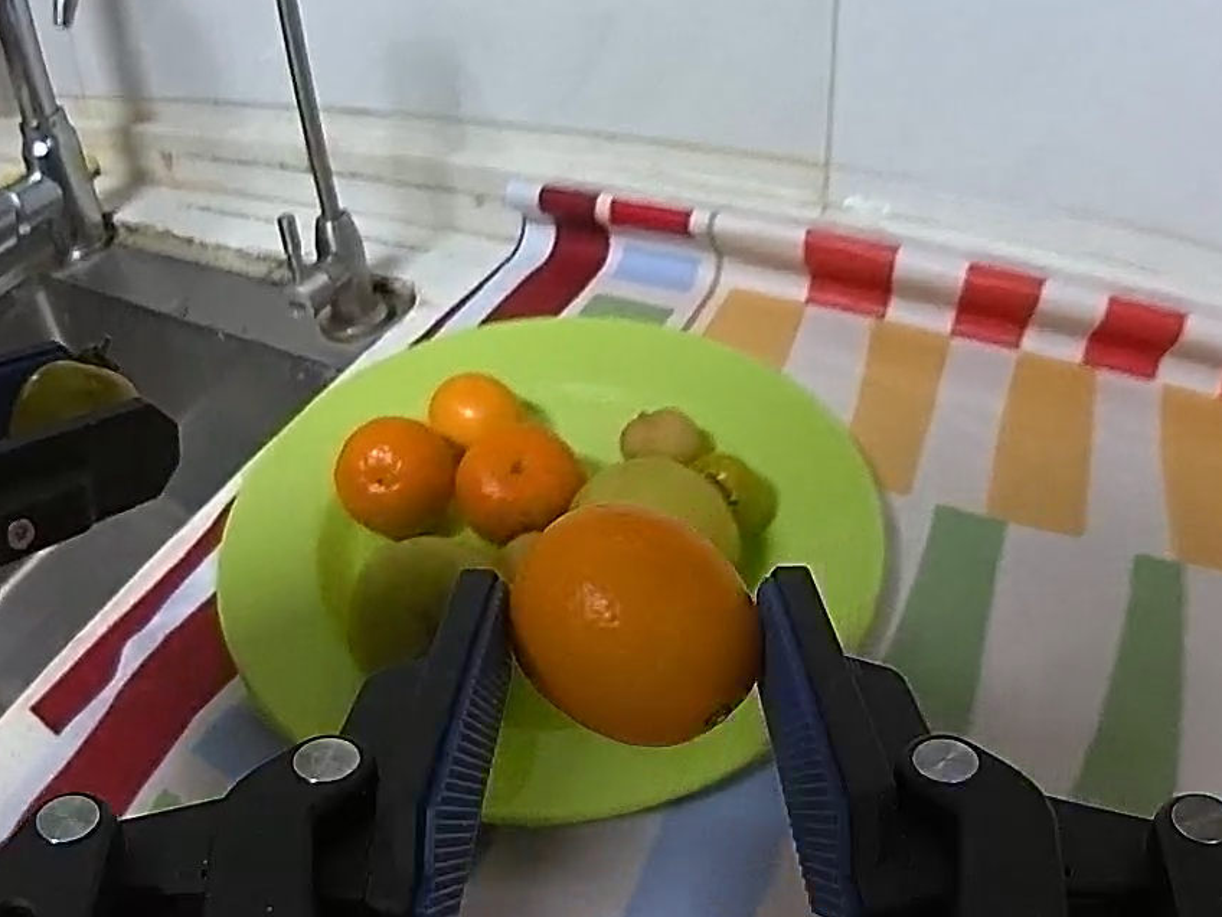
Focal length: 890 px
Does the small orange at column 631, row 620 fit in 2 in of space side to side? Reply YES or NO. YES
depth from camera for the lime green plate 10.9 in
